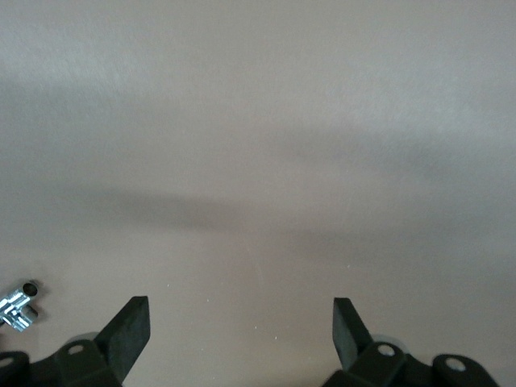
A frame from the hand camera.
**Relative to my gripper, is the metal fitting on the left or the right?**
left

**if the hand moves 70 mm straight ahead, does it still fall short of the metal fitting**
Yes

